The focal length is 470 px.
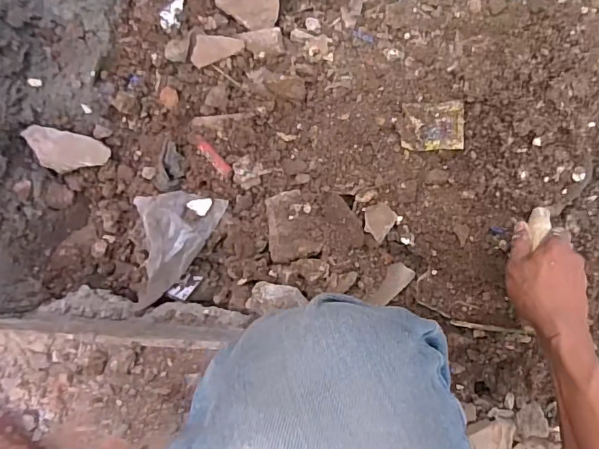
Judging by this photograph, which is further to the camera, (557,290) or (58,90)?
(58,90)

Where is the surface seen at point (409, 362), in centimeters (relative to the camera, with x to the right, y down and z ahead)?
(5.0, 6.1, 20.6)

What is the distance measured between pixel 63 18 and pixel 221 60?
192 millimetres

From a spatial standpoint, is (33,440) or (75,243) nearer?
(33,440)

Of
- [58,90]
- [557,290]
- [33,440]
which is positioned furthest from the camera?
[58,90]

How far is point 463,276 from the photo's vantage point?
0.567 metres

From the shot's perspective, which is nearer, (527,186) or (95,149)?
(527,186)

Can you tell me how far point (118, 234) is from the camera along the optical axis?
720 millimetres

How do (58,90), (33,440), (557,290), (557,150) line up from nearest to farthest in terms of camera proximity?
(557,290)
(557,150)
(33,440)
(58,90)

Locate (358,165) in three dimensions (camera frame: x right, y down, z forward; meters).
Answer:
(0.080, -0.077, 0.611)

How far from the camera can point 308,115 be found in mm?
639

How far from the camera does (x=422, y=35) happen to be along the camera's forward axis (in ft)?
2.072

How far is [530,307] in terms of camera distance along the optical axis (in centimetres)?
43.4

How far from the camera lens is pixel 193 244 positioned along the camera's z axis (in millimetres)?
656

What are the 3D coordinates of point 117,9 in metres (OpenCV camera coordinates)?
(-0.224, -0.277, 0.655)

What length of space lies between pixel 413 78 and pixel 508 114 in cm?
16.1

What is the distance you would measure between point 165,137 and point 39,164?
0.155 m

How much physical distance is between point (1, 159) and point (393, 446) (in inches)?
24.47

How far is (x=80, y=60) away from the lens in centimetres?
66.5

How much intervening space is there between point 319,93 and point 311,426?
1.741ft

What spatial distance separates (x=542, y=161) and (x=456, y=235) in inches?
5.23

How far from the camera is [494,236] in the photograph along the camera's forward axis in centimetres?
53.8

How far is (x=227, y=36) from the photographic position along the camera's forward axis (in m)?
0.671
